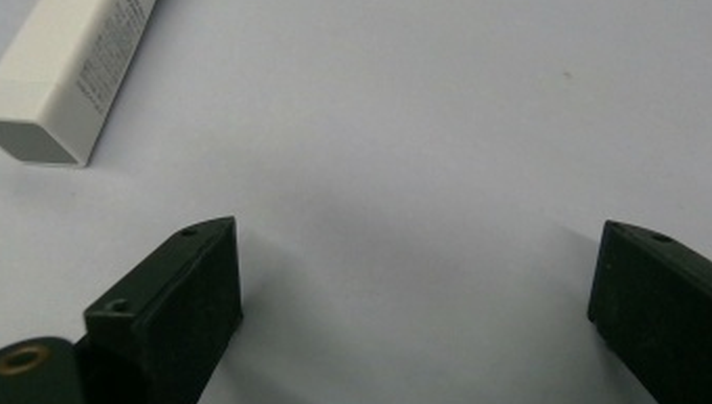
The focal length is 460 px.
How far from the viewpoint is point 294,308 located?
0.103 m

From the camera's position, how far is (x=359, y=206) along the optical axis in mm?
115

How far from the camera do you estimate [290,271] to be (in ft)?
0.352

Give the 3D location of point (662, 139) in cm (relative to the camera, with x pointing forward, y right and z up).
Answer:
(12.3, 8.5, 1.7)

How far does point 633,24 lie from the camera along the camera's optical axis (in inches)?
5.76

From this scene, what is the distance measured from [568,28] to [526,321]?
0.329 feet

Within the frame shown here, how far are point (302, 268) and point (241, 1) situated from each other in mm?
100

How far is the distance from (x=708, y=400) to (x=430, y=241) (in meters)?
0.061

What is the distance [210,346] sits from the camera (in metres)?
0.077

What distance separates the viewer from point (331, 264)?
0.353ft

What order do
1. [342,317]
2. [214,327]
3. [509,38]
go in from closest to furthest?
[214,327] → [342,317] → [509,38]

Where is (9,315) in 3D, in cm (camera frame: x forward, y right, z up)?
(10.3, -7.8, -2.5)

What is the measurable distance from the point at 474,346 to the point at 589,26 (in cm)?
11.3

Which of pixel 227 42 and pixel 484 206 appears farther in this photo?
pixel 227 42

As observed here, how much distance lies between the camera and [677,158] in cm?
12.0

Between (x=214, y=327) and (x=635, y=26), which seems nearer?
(x=214, y=327)

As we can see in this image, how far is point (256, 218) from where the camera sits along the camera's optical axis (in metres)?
0.114

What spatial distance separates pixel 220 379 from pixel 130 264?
35mm

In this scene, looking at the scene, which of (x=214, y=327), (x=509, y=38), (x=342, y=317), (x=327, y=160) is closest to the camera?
(x=214, y=327)

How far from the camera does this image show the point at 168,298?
63 mm

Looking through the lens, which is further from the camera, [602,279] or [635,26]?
[635,26]

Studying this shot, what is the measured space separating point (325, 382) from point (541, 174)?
2.96 inches

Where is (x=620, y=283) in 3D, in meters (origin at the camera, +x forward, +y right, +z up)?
(0.079, 0.047, -0.015)
